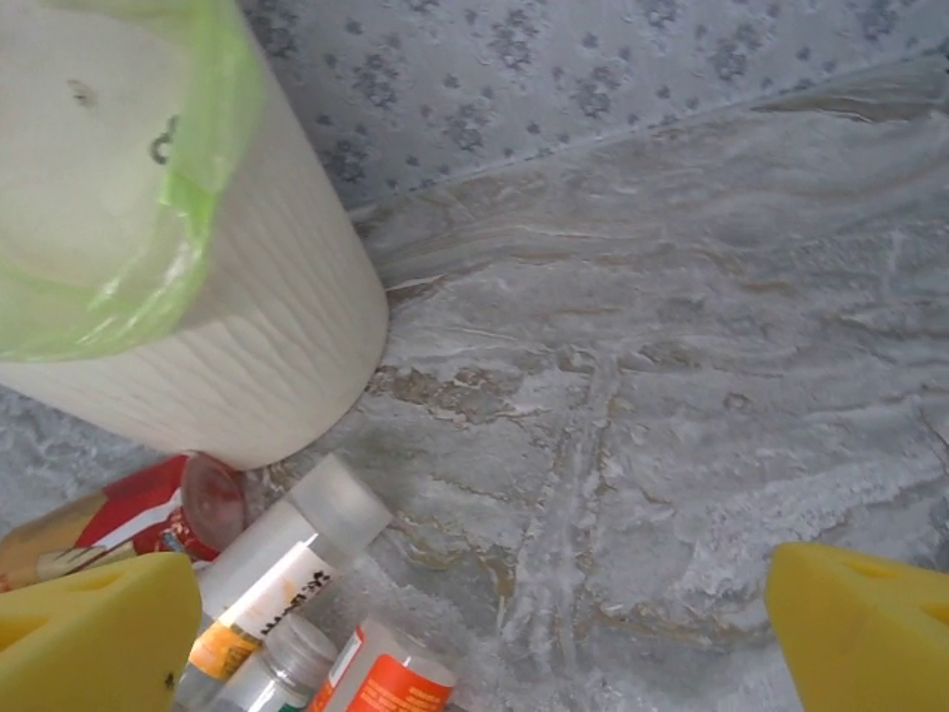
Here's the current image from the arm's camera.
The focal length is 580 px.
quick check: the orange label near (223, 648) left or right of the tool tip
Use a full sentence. The orange label near (223, 648) lies to the gripper's left.
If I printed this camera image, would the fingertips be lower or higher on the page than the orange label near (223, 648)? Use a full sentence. In the camera image, the fingertips appear higher than the orange label near (223, 648).
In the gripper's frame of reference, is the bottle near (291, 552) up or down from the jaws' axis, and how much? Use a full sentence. The gripper's vertical error to the bottle near (291, 552), expressed in its own frame, is 168 millimeters down.
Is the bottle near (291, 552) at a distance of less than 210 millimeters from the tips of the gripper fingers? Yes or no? no
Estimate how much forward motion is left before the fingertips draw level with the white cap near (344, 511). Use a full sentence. Only counting the approach direction, the white cap near (344, 511) is forward of the fingertip plane by 197 millimeters.
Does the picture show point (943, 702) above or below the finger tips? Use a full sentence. Point (943, 702) appears below the finger tips in the picture.
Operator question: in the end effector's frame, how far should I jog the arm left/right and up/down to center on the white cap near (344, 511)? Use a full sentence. To center the white cap near (344, 511) on the tool axis, the gripper moves 77 millimeters to the left and 153 millimeters down.
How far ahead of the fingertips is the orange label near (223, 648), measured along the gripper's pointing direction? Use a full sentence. For the fingertips to be even with the orange label near (223, 648), the arm must advance 145 millimeters.
